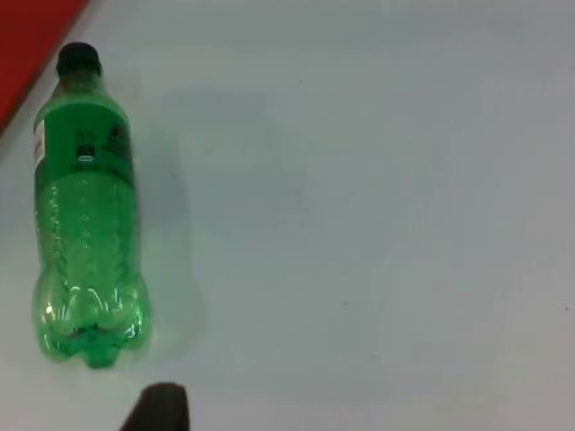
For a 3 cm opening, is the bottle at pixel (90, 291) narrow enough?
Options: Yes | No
No

